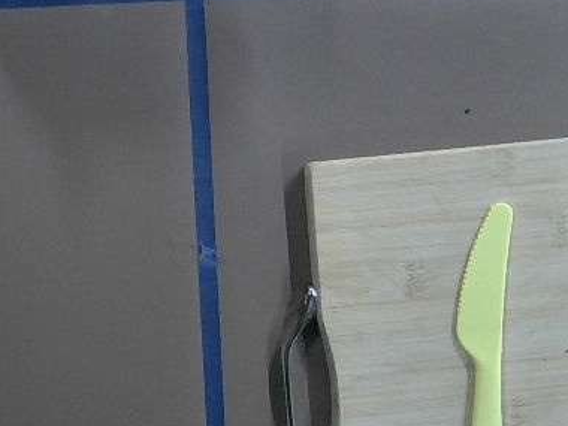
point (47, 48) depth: 346 mm.
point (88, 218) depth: 351 mm.
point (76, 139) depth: 349 mm.
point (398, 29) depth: 366 mm.
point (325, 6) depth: 361 mm.
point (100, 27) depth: 349 mm.
